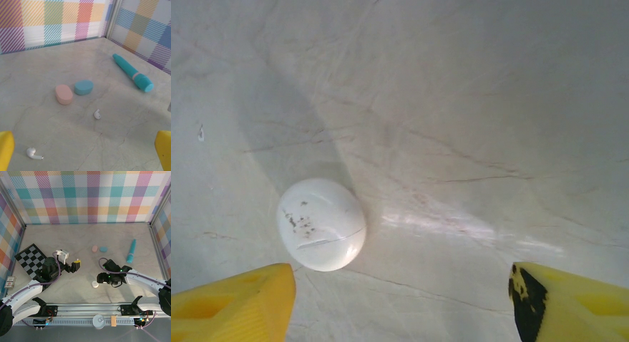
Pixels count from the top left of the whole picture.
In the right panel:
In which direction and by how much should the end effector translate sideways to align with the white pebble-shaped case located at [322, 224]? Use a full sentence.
To be in line with the white pebble-shaped case located at [322, 224], the fingertips should slide 38 mm to the left.
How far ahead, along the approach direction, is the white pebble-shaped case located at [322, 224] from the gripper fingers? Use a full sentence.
The gripper's remaining advance to be level with the white pebble-shaped case located at [322, 224] is 43 mm.
